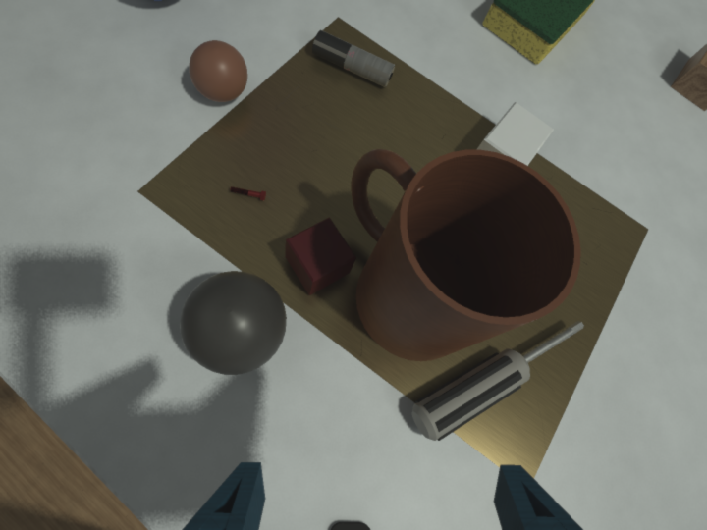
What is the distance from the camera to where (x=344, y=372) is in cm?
26.4

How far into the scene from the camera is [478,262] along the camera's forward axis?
27.4 centimetres

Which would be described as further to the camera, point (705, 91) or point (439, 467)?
point (705, 91)

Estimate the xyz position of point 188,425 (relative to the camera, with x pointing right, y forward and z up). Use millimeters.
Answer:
(-93, 240, -91)

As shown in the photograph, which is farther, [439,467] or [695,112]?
[695,112]

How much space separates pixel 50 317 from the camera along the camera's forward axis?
0.248 m

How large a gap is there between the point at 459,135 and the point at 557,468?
0.247 m

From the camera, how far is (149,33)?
329mm

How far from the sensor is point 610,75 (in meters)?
0.397

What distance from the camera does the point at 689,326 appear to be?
1.038 ft

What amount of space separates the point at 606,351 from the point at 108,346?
32.4cm

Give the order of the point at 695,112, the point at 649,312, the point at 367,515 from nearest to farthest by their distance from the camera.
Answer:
the point at 367,515
the point at 649,312
the point at 695,112

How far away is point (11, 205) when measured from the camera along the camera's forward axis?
10.50 inches

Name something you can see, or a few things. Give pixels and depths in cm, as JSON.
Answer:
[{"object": "screwdriver", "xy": [478, 389], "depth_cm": 25.0}, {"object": "battery", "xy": [353, 58], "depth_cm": 33.2}, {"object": "block", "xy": [517, 134], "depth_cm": 31.2}, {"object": "mug", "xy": [464, 248], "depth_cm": 27.8}, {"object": "ball", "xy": [233, 323], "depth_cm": 20.9}, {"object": "sponge", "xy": [534, 24], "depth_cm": 36.1}]

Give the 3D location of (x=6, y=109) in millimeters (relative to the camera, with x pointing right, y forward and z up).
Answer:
(-235, 288, 105)

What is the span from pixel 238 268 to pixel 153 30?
208 mm

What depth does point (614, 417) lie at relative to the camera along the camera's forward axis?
282mm

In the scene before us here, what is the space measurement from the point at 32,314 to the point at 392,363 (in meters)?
0.215
